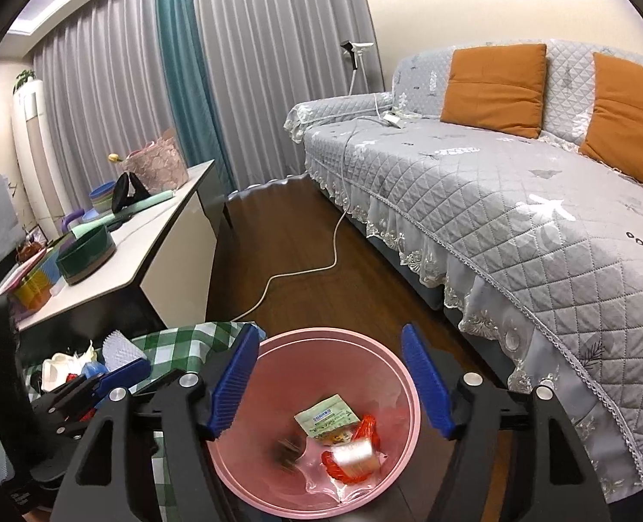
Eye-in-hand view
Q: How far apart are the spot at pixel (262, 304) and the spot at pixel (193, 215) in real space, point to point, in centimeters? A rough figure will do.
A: 36 cm
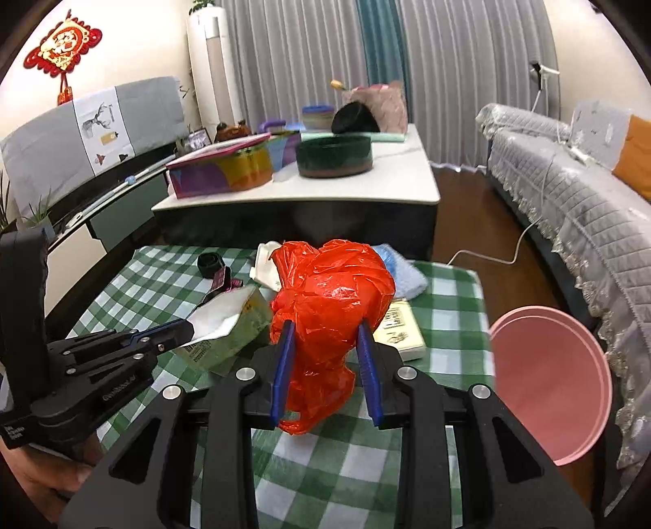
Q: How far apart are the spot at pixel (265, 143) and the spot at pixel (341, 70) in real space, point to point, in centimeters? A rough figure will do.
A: 180 cm
